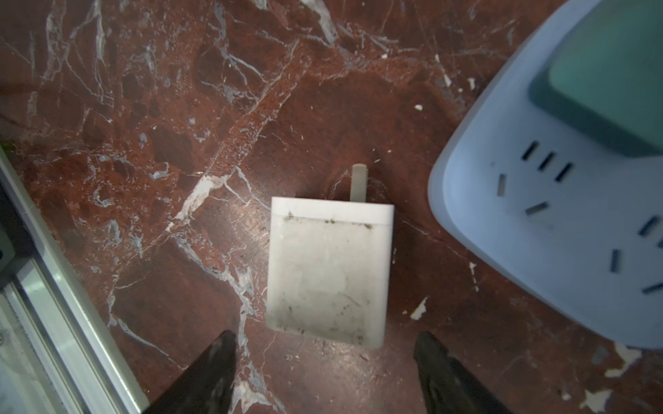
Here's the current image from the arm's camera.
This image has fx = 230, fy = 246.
After rotating the image 360 degrees, does the white charger appear to the left of the blue power strip?
Yes
If this image were split down the middle into two tiles, which tile would hold the blue power strip, right or left?
Right
